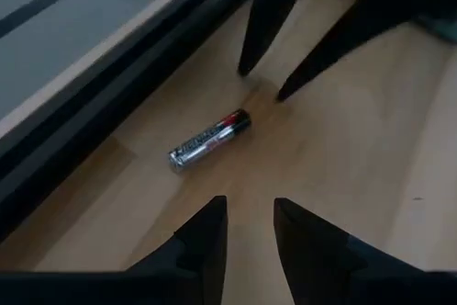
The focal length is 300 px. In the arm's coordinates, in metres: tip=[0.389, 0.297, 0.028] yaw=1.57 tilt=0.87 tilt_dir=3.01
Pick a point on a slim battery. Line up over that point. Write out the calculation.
Slim battery: at (209, 141)
Where the gripper would land: (239, 224)
Error right in the image ≈ -0.014 m
Error up in the image ≈ 0.034 m
Image right, in the arm's axes = (cos(yaw), sin(yaw)) = (cos(1.57), sin(1.57)) = (0.001, 1.000)
Image up, in the arm's axes = (-sin(yaw), cos(yaw)) = (-1.000, 0.001)
Move = error right × image right + error up × image up = -0.014 × (0.001, 1.000) + 0.034 × (-1.000, 0.001) = (-0.034, -0.014) m
Goal = tip + move = (0.389, 0.297) + (-0.034, -0.014) = (0.355, 0.283) m
Distance to move = √((-0.034)² + (-0.014)²) = 0.037 m
Lined up before moving (within 0.02 m)? 0.037 ≥ 0.02, so no
